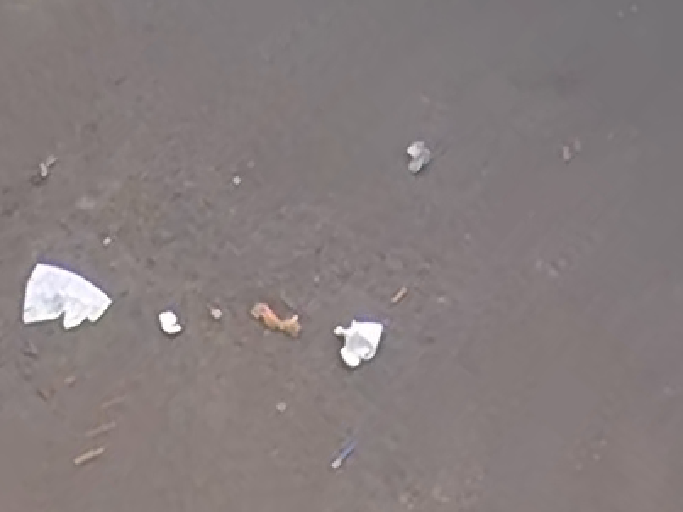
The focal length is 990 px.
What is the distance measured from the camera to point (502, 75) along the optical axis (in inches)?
76.88

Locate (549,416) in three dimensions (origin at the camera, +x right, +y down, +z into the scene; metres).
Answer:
(0.313, 0.241, 1.503)

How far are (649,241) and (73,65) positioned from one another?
1.10 m

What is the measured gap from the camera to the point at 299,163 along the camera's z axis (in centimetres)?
171.1

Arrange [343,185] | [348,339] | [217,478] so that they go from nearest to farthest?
[217,478]
[348,339]
[343,185]

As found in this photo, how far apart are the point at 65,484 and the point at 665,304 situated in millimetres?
1134

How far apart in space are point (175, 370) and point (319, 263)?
0.982 ft

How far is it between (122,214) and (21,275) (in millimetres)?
197

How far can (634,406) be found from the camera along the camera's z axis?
1530mm

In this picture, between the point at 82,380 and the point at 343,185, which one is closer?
the point at 82,380

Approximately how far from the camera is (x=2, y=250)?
5.139 feet

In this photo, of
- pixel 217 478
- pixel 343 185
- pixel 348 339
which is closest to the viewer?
pixel 217 478

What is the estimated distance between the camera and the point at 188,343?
1492 mm

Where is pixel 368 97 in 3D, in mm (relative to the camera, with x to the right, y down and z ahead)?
(48, -285, 1782)

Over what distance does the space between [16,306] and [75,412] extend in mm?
213

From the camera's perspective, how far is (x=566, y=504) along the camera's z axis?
1.39 metres

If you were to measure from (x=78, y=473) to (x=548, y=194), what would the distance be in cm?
95.3

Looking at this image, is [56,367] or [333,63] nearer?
[56,367]

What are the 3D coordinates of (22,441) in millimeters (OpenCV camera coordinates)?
(-447, 260, 1374)

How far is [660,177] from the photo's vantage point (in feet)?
5.96

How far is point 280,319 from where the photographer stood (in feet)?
4.99

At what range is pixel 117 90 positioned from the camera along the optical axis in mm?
1790

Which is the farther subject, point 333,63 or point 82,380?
point 333,63
